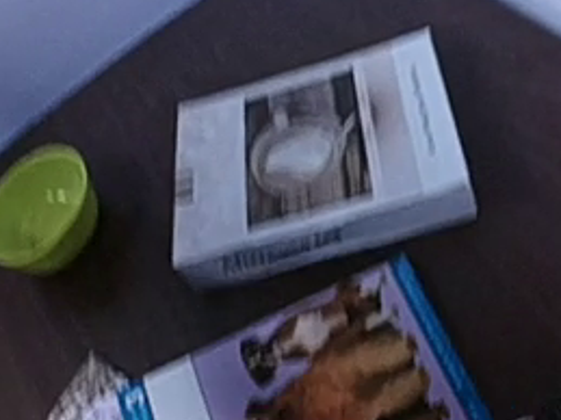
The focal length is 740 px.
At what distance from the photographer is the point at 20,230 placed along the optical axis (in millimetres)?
643

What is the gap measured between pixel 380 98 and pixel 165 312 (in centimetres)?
23.1

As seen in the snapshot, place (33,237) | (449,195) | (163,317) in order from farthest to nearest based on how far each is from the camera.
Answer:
(33,237), (163,317), (449,195)

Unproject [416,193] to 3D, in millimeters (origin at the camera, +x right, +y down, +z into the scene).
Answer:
(92, -11, 489)

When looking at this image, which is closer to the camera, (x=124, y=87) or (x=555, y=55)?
(x=555, y=55)

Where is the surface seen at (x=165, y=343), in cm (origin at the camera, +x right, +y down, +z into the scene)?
(-8.8, 9.9, 54.6)

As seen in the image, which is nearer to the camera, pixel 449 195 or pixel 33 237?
pixel 449 195

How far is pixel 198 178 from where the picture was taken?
0.571 metres

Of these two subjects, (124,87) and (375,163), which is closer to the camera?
(375,163)

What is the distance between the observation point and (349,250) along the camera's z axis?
1.723 ft

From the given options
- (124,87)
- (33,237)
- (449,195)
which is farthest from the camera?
(124,87)

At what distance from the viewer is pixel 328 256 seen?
52.9cm

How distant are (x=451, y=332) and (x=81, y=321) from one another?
300 mm

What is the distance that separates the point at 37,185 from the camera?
0.652 m

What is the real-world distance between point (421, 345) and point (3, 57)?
21.96 inches

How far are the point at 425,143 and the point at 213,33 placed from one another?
1.046ft

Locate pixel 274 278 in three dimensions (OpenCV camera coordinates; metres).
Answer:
(-0.005, 0.050, 0.541)

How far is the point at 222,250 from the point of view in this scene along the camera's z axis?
52.3cm

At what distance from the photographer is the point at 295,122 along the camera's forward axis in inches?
22.44

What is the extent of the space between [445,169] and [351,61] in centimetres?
14.4

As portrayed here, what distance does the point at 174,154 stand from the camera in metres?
0.656

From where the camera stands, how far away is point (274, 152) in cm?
55.9

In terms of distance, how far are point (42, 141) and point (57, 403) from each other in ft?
0.971
